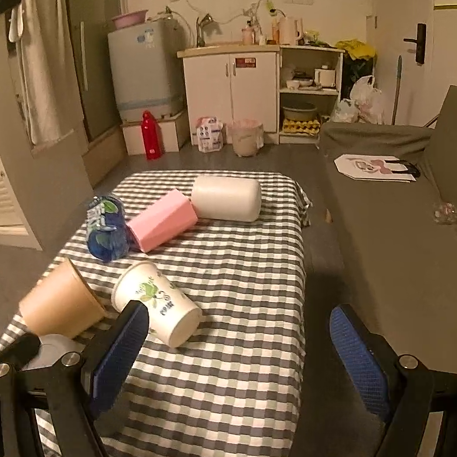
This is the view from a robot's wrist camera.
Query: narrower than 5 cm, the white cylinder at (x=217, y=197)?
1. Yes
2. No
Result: 2
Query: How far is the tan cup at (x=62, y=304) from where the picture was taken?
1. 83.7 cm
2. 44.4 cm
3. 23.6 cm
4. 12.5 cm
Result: 3
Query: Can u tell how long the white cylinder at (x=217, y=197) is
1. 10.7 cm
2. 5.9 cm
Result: 1
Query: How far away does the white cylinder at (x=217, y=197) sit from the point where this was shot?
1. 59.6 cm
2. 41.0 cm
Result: 2
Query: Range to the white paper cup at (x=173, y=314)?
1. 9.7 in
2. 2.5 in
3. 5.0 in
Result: 1
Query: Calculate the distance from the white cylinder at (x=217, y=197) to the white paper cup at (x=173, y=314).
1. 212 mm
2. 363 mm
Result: 1
